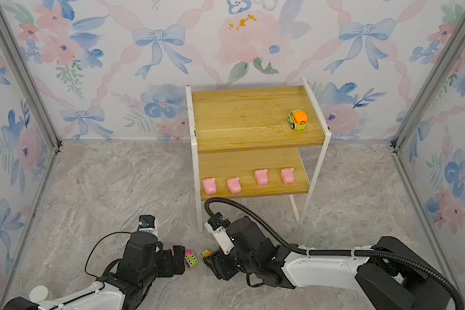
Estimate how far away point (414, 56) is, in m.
1.01
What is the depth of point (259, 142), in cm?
76.7
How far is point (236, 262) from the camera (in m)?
0.80
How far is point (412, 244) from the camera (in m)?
0.99
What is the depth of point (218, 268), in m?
0.84
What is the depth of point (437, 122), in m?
1.07
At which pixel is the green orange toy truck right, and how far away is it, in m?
(298, 118), 0.767 m
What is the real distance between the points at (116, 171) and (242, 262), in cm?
54.8
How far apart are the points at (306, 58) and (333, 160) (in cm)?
35.1
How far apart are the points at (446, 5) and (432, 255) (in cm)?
64.9
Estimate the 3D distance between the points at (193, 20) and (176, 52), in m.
0.10
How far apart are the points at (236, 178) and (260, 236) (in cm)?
19.8
